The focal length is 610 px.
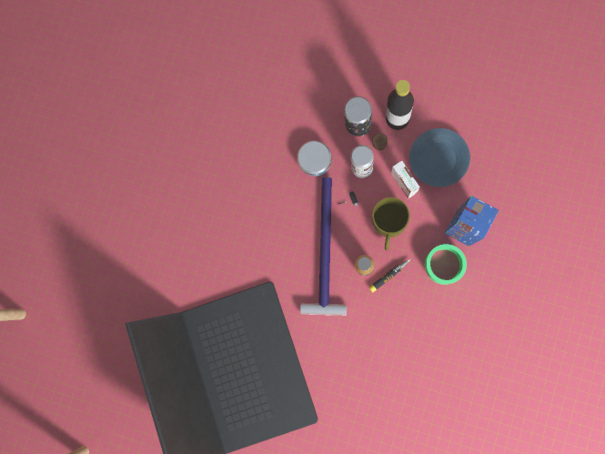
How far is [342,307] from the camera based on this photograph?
146.1cm

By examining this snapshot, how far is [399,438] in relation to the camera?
1.435 m

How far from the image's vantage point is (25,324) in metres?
1.565

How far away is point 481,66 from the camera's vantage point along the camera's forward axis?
1518 millimetres

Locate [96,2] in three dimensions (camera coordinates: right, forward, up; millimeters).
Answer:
(-550, 1649, 601)

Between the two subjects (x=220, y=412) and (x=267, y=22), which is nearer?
(x=220, y=412)

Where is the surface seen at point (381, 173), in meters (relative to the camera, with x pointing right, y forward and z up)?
(0.198, 1.513, 0.134)

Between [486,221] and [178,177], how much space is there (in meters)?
0.771

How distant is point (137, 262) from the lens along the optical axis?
1.553 m

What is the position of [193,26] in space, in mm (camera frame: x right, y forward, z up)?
(-287, 1612, 526)

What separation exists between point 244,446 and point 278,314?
322 mm

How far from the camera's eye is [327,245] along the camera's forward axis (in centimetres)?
148.3

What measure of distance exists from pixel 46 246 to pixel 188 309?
41.1cm

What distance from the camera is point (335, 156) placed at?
153.1 cm

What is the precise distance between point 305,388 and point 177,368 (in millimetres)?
303

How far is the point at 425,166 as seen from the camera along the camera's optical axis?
1.499 meters

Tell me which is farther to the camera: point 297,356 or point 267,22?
point 267,22

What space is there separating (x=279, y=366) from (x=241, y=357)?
0.096 metres

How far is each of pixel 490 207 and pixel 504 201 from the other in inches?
8.50

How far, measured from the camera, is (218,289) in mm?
1522
